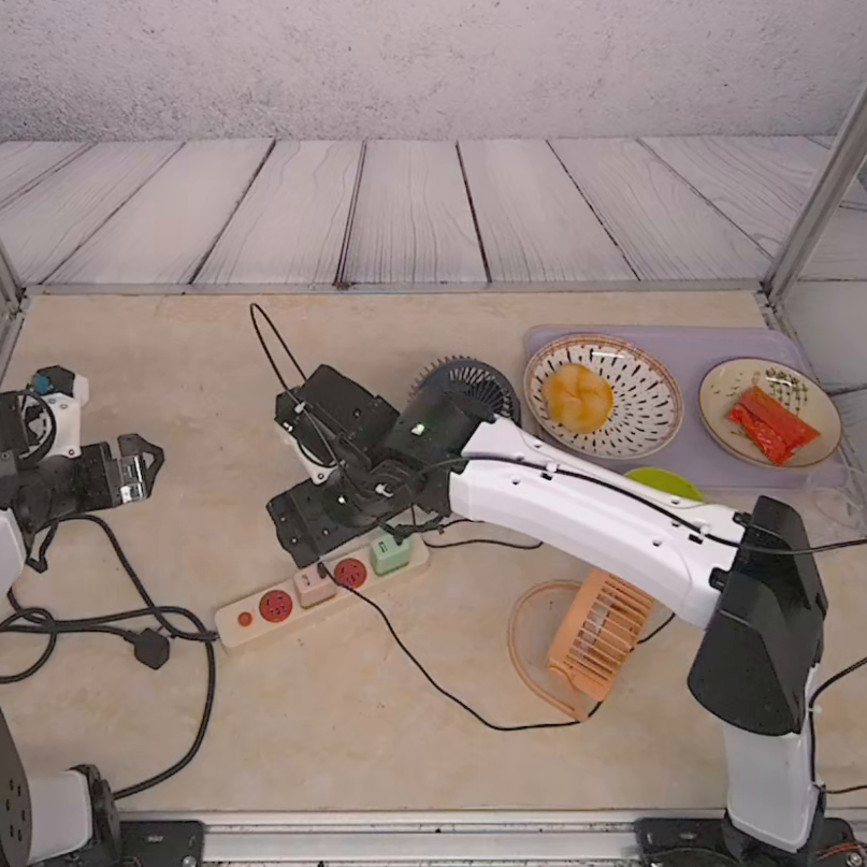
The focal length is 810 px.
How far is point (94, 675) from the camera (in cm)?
86.9
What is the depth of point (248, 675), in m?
0.87
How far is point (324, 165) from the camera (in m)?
1.11
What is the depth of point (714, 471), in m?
1.03
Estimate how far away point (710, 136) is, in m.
1.08
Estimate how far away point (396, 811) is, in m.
0.78
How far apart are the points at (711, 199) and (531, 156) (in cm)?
27.9
